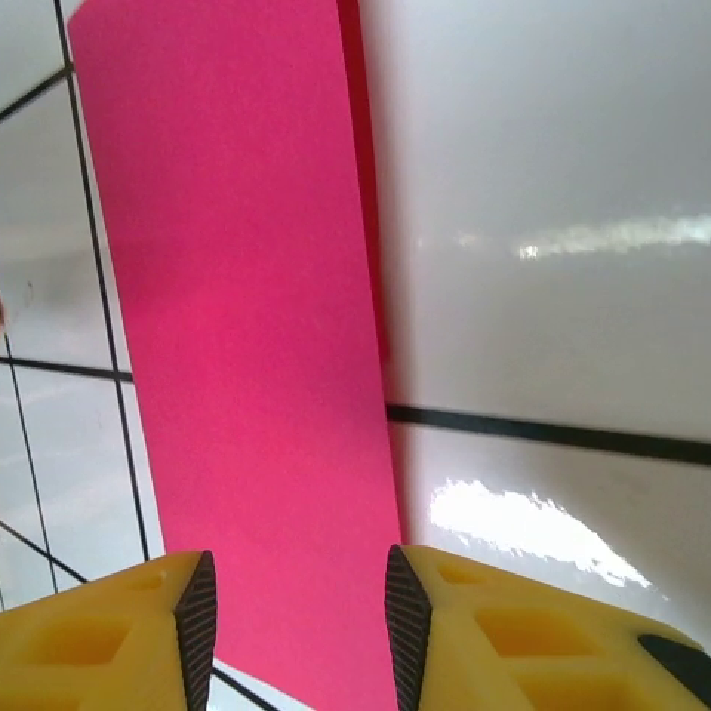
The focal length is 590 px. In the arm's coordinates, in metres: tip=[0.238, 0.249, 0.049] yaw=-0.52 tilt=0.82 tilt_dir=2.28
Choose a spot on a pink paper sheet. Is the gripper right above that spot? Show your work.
Pink paper sheet: at (218, 111)
Going straight down, the gripper lands at: (434, 499)
Error right in the image ≈ -0.057 m
Error up in the image ≈ 0.082 m
Image right, in the arm's axes = (cos(yaw), sin(yaw)) = (cos(-0.52), sin(-0.52)) = (0.868, -0.497)
Image up, in the arm's axes = (-sin(yaw), cos(yaw)) = (0.497, 0.868)
Move = error right · image right + error up · image up = -0.057 · (0.868, -0.497) + 0.082 · (0.497, 0.868) = (-0.009, 0.100) m
Target = tip + move = (0.238, 0.249) + (-0.009, 0.100) = (0.229, 0.349) m
Distance to move = √((-0.009)² + 0.100²) = 0.100 m
Lined up (within 0.02 m)? 0.100 ≥ 0.02, so no
